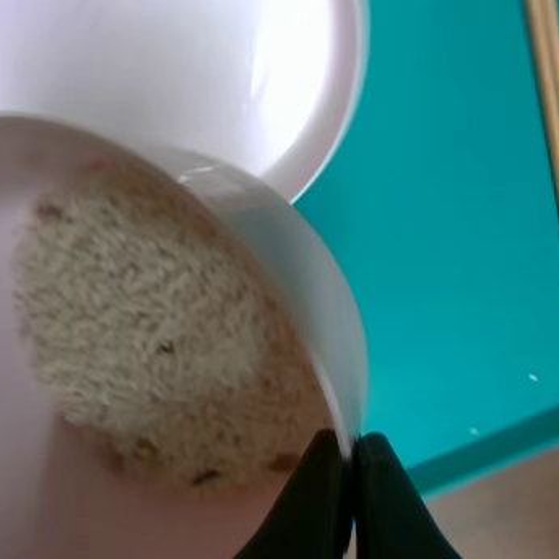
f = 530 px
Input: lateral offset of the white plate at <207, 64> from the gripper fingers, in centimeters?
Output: Left 6.0 centimeters
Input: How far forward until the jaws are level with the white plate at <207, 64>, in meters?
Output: Around 0.167 meters
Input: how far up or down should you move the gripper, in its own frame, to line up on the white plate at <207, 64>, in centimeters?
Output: Up 5.2 centimeters
